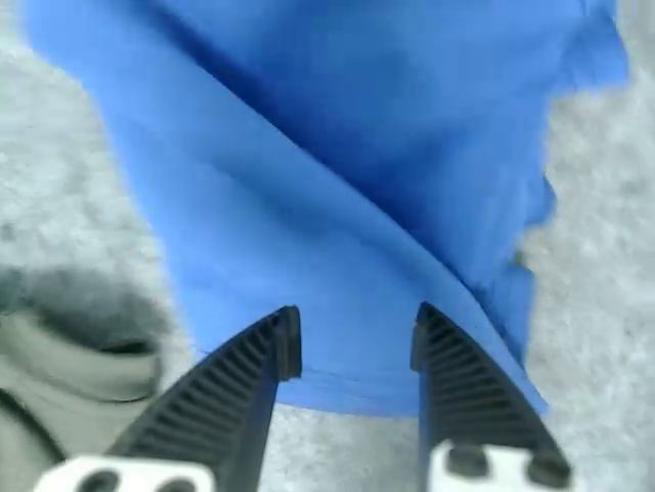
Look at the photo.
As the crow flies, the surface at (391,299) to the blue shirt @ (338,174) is 5.3 cm.
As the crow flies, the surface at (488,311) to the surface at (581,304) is 3.7 cm.
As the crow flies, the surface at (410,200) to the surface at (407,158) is 1.6 cm.
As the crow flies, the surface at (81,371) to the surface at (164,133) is 9.3 cm.
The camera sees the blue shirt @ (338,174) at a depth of 17.4 cm.
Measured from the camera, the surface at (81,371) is 17.1 cm away.
